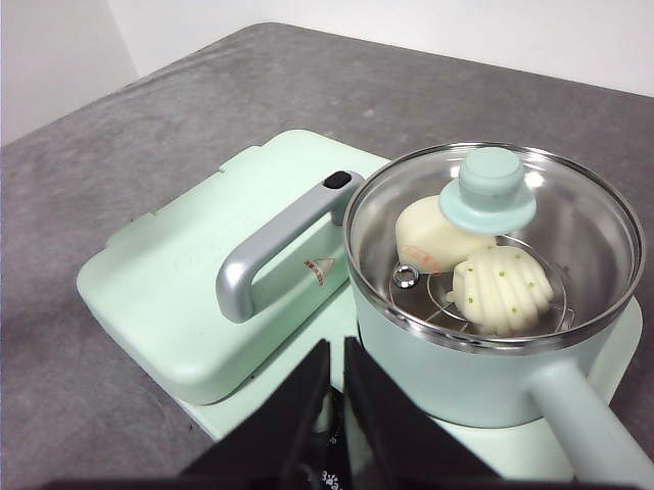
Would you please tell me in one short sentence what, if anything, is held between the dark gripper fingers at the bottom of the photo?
The gripper doesn't appear to be holding anything.
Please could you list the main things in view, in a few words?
Lidded pot, pale buns, mint-green case with grey handle, dark gripper
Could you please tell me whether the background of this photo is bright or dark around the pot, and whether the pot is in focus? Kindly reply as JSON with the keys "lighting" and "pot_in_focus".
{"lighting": "bright", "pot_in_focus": true}
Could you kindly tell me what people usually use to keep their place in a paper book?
A bookmark
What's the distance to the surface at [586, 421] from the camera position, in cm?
about 20.2 cm
